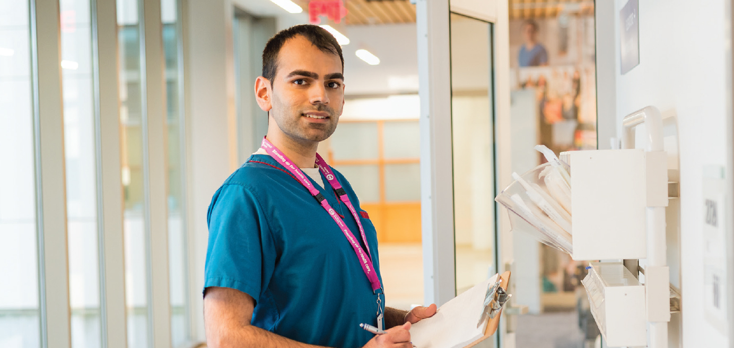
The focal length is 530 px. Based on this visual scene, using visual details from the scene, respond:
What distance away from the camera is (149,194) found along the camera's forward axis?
14.7 ft

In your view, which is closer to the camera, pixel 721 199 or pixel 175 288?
pixel 721 199

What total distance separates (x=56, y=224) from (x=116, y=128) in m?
0.88

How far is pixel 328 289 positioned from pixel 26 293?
288 centimetres

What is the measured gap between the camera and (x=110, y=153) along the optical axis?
388 cm

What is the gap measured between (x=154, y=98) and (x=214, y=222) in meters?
3.77

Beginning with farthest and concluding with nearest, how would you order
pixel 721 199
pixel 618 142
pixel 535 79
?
1. pixel 535 79
2. pixel 618 142
3. pixel 721 199

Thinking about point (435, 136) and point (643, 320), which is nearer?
point (643, 320)

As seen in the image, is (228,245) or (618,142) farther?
(618,142)

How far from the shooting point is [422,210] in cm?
210

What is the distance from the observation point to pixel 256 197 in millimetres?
1182

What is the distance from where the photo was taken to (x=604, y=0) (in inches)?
73.6

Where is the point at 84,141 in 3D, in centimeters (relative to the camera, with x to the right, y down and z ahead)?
(-203, -23, 376)

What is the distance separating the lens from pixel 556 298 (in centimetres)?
267

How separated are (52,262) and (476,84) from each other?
9.45ft

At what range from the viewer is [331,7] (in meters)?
6.95

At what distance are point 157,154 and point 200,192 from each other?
77 centimetres

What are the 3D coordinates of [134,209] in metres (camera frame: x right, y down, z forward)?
(-1.95, 0.30, 4.41)

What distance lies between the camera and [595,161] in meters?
1.09

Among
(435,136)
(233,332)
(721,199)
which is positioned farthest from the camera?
(435,136)

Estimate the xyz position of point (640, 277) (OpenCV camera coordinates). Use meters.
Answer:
(0.68, 0.26, 1.30)

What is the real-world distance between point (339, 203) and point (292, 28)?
474mm

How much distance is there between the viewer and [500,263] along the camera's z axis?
7.04 ft
